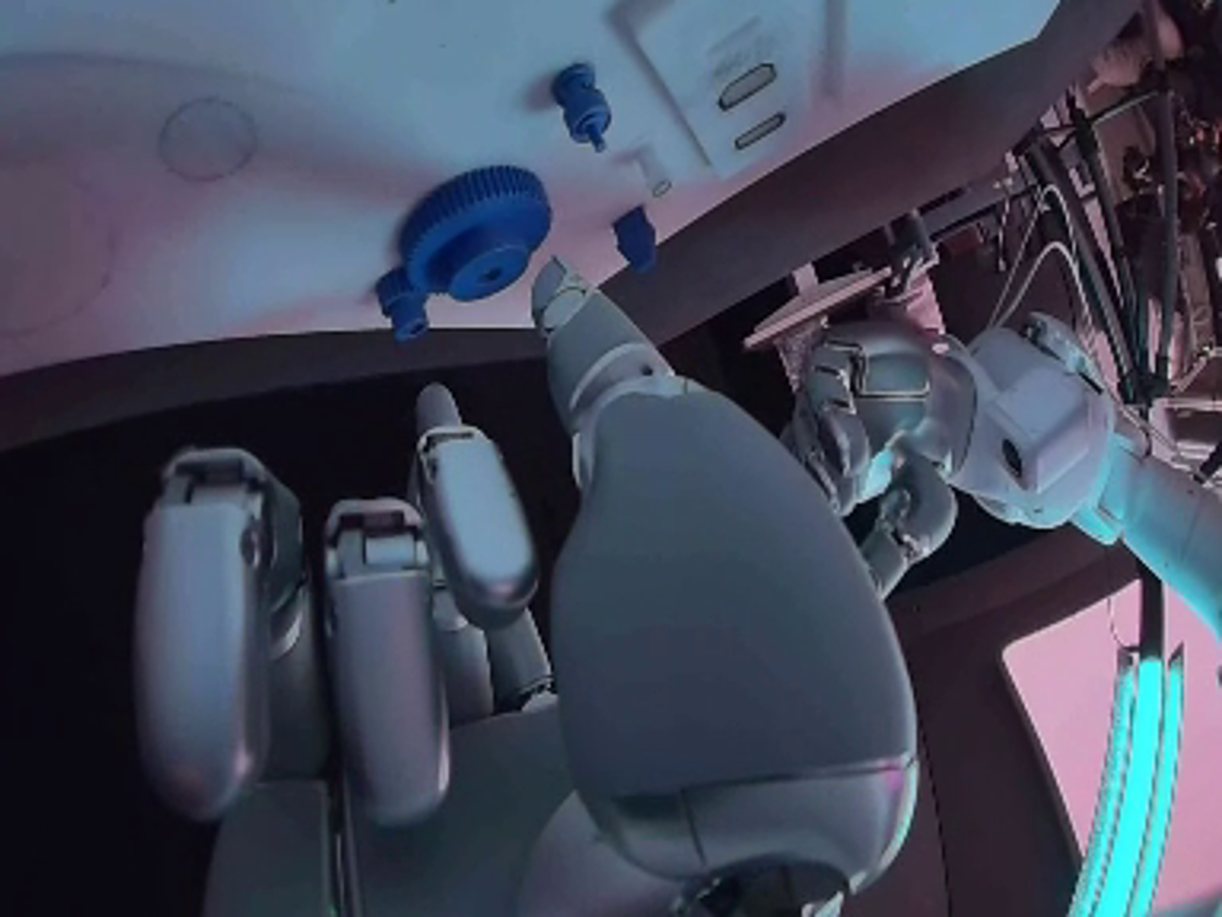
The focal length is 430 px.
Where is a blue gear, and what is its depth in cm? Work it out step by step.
Position in the image: (485, 227)
Edge pixels: (405, 270), (544, 201)
Span in pixels = √((544 − 405)² + (270 − 201)²) = 155 px
Actual span ≈ 5.5 cm
Depth = focal length × actual span / span in pixels = 430 × 5.5 / 155 = 15.3 cm
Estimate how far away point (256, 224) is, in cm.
10.1
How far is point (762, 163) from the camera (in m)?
0.202
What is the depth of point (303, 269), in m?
0.134
